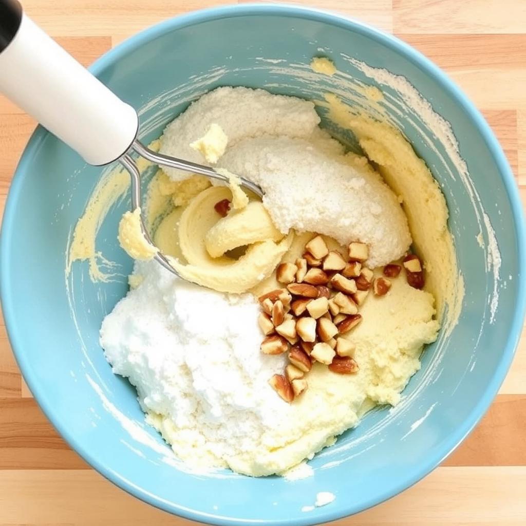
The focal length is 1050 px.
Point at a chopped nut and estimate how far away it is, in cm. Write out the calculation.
Pixel: (343, 365)
Edges: (329, 364), (358, 368)
Apparent span = sqrt((358 - 329)**2 + (368 - 364)**2) = 29 px
Real span ~ 1.4 cm
Depth = focal length * real span / apparent span = 1050 * 1.4 / 29 = 50.7 cm
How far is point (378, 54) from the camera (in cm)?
45.6
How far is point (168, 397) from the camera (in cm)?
49.4
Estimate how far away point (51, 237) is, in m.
0.477
